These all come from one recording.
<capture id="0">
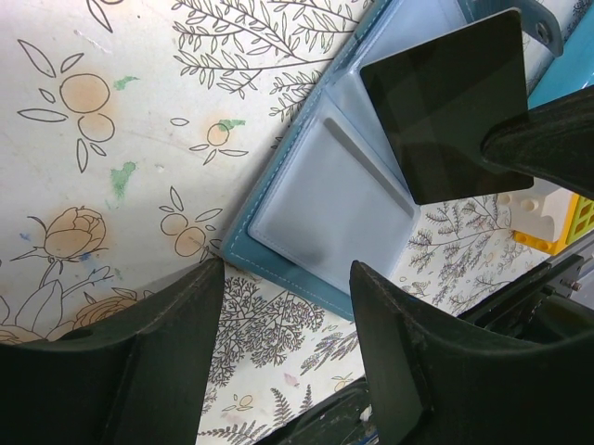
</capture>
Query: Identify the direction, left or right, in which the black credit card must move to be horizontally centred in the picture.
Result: Left
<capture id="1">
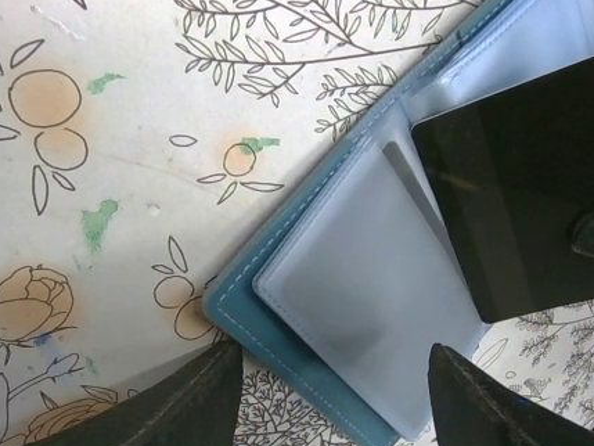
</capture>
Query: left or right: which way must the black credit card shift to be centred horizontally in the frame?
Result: Left
